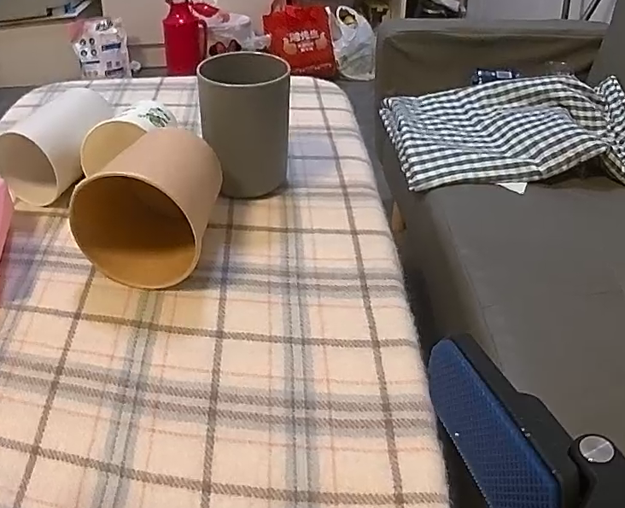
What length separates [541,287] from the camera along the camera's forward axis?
65.8cm

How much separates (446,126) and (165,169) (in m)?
0.714

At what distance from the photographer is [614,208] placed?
0.788m

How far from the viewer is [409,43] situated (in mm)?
1016

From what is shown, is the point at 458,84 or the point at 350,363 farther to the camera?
the point at 458,84

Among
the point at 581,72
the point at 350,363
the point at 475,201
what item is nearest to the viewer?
the point at 350,363

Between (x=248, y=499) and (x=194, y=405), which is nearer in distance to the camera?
(x=248, y=499)

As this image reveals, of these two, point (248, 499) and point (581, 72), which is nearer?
point (248, 499)

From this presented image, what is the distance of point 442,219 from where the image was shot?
77.0 cm

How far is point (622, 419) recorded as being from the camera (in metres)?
0.502

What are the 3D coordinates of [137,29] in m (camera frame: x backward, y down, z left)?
(-1.785, -0.850, 0.651)

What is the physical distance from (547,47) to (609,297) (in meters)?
0.647

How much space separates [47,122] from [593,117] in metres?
0.933

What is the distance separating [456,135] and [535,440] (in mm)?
882

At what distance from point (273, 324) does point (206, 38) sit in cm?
149.7

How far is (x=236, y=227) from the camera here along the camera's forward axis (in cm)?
39.6

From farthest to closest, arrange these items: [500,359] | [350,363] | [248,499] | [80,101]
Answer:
[500,359]
[80,101]
[350,363]
[248,499]

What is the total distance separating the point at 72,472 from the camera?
23.3 centimetres

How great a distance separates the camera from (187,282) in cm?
34.8

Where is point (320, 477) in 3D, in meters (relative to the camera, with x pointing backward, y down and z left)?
(-0.249, 0.113, -0.008)

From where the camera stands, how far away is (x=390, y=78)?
3.473ft

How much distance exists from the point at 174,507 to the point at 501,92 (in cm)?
93.7

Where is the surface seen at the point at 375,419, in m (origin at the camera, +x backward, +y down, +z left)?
(-0.278, 0.091, -0.036)
